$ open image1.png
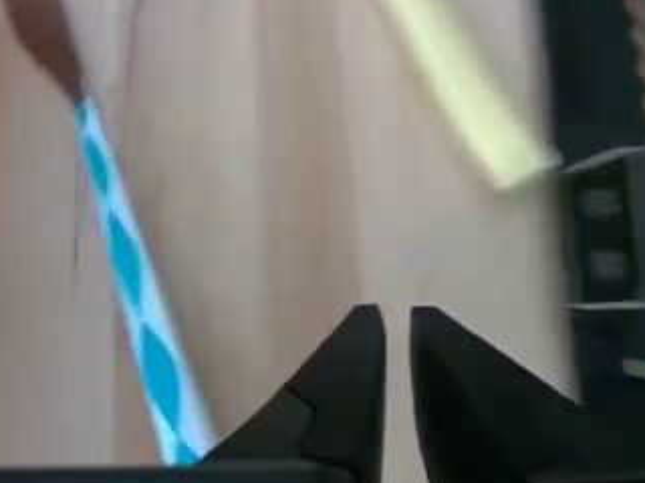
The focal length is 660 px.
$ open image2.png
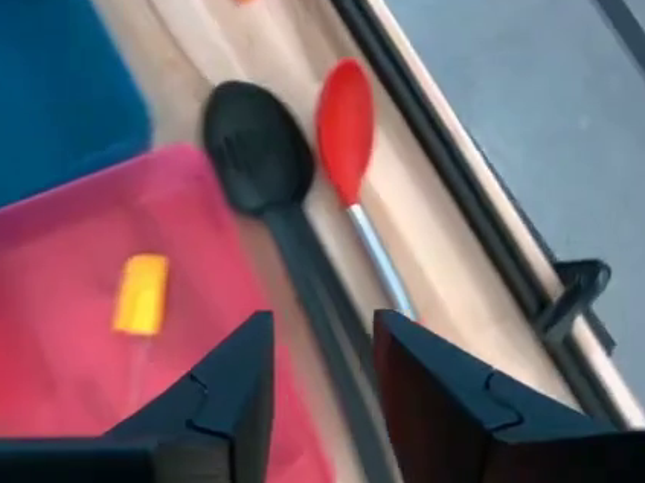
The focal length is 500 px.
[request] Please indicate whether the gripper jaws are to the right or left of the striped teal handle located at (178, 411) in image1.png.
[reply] Right.
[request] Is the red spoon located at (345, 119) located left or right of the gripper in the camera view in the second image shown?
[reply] Right.
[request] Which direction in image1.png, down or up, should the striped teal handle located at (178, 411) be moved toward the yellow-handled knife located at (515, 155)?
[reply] Up.
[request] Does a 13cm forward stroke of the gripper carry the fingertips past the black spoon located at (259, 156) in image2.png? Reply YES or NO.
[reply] NO.
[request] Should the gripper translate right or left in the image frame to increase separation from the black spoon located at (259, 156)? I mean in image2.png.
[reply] Right.
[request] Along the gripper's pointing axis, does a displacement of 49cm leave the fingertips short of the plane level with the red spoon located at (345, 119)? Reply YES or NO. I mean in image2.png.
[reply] NO.
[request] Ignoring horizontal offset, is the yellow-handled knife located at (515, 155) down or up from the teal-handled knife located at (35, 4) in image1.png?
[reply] Down.
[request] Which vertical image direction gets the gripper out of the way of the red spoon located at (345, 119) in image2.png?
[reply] Down.
